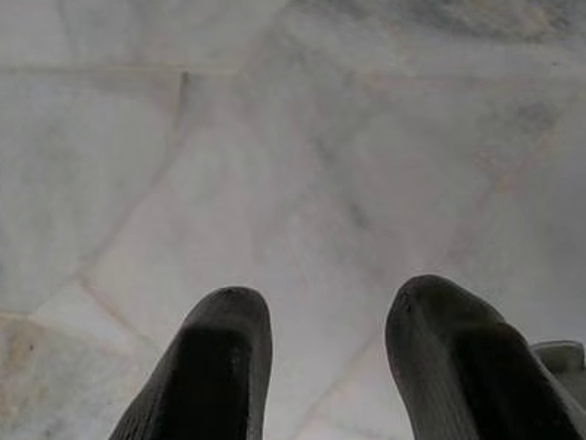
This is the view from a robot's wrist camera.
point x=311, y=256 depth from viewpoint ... 26.8in
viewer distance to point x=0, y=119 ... 31.6in
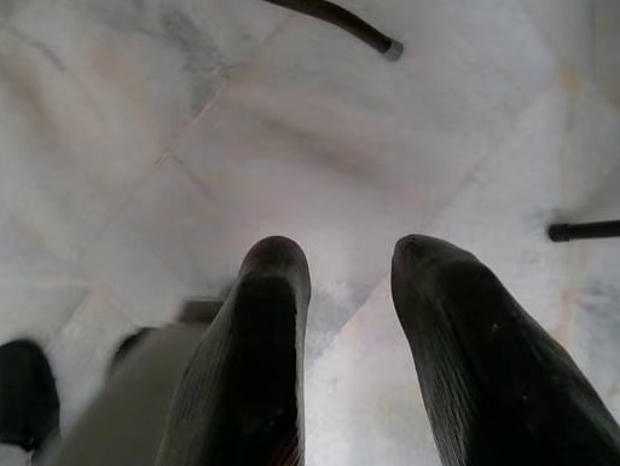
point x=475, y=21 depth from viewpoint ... 26.7in
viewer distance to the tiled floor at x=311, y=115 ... 25.8in
